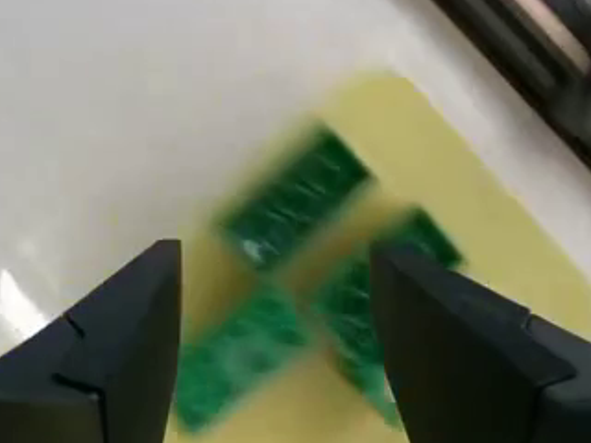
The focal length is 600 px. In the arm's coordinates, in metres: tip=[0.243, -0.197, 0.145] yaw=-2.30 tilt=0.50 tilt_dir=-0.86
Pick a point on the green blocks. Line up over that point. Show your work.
Green blocks: pixel (283, 202)
Where the gripper would land: (241, 259)
Error right in the image ~ 0.015 m
Error up in the image ~ 0.020 m
Image right, in the arm's axes = (cos(yaw), sin(yaw)) = (cos(-2.30), sin(-2.30)) = (-0.666, -0.746)
Image up, in the arm's axes = (-sin(yaw), cos(yaw)) = (0.746, -0.666)
Move = error right * image right + error up * image up = 0.015 * (-0.666, -0.746) + 0.020 * (0.746, -0.666) = (0.005, -0.025) m
Target = tip + move = (0.243, -0.197) + (0.005, -0.025) = (0.248, -0.222) m
Length of the move = sqrt(0.005**2 + (-0.025)**2) = 0.025 m
Already lined up (within 0.02 m)? 0.025 >= 0.02, so no
